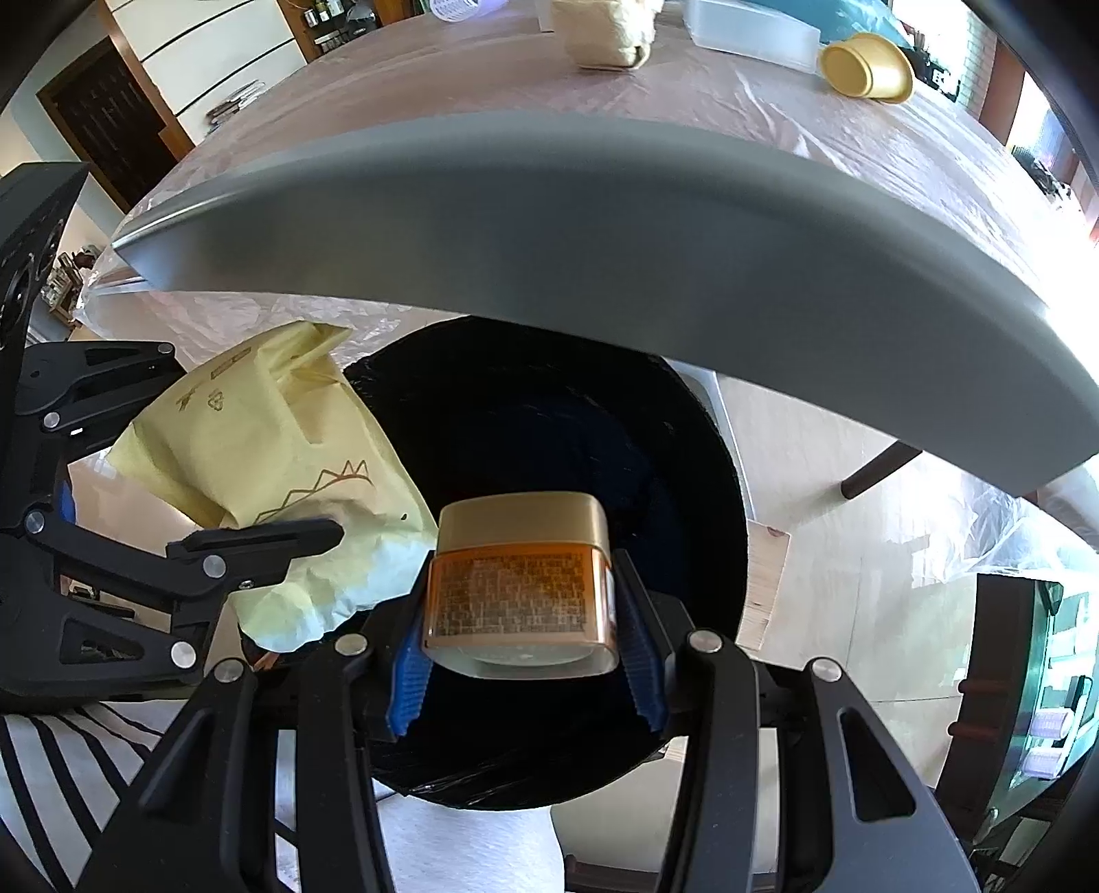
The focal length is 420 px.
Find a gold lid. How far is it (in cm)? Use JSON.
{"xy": [522, 522], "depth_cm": 9.2}
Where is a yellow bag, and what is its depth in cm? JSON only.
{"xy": [274, 439], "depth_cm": 9.7}
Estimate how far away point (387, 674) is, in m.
0.068
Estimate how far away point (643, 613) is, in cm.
8.2
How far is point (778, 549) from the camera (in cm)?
40.9
